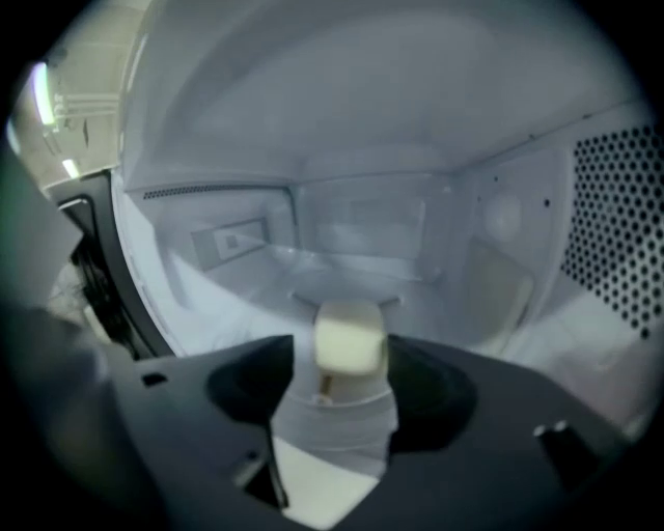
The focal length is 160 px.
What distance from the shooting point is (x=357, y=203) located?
25.5 cm

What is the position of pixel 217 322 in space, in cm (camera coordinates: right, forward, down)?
(-15.1, 16.9, 7.7)

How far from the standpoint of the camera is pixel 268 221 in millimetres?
268

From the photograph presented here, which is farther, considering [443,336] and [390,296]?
[390,296]

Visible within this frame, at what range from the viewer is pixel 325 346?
0.085 m

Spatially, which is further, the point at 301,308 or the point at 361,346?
the point at 301,308

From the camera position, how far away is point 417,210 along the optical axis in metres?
0.221

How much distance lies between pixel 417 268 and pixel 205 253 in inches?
12.89

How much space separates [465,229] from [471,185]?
0.185 feet

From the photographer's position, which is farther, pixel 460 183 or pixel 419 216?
pixel 419 216

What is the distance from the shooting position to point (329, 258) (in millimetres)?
320

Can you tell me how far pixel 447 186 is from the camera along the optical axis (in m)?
0.184

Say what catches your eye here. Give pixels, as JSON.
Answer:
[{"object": "perforated vent panel", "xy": [621, 229]}]

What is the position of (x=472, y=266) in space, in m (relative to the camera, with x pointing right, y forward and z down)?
(0.161, 0.146, 0.004)

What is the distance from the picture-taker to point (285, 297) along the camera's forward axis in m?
0.228

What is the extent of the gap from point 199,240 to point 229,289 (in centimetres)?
8.0

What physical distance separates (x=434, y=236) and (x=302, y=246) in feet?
0.822

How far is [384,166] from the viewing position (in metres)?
0.195
